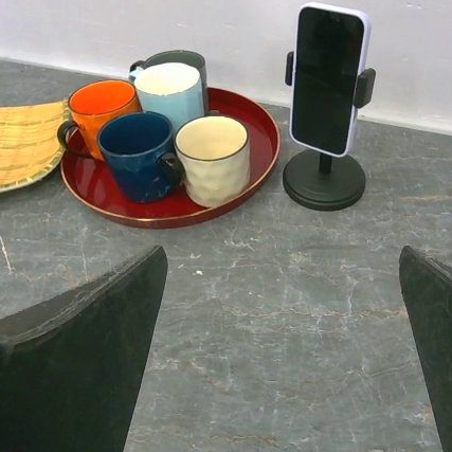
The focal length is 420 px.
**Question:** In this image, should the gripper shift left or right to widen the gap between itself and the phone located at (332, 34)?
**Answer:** Left.

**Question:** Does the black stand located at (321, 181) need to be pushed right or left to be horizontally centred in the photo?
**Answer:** Left.

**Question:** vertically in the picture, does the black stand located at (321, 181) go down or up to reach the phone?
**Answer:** Up.

